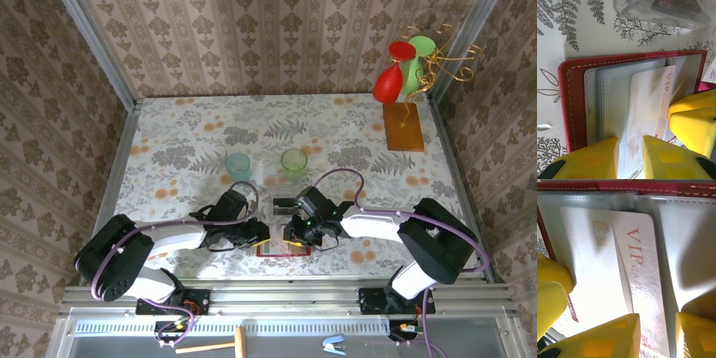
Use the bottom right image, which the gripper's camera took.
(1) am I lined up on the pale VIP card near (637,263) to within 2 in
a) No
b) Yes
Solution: b) Yes
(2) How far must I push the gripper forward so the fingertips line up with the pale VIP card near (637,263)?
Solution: 10 mm
